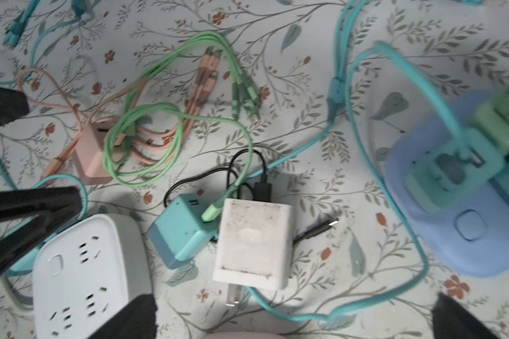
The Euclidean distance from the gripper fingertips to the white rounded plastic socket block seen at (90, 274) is 23.2 cm.
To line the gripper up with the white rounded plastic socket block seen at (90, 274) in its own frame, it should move 17.2 cm to the left and 10.9 cm down.
